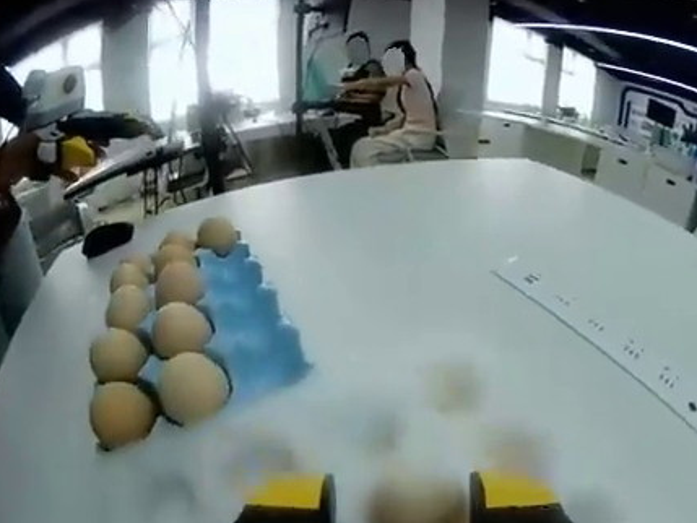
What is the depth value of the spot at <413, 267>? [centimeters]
Maybe 33.5 centimeters.
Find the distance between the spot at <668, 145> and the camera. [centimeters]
That's 330.0 centimeters.
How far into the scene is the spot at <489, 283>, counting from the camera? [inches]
Looks like 11.9 inches.
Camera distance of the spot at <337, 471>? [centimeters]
That's 12.8 centimeters.
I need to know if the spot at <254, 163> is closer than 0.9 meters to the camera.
No.
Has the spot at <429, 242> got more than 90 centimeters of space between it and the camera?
No.
